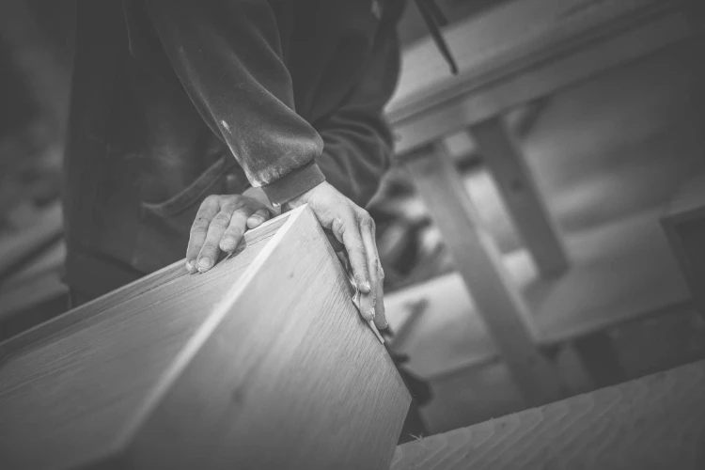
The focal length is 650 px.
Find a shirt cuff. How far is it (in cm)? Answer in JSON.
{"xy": [294, 183], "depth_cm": 82.8}
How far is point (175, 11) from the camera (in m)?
0.833
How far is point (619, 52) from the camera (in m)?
1.227
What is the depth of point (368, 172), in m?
1.105
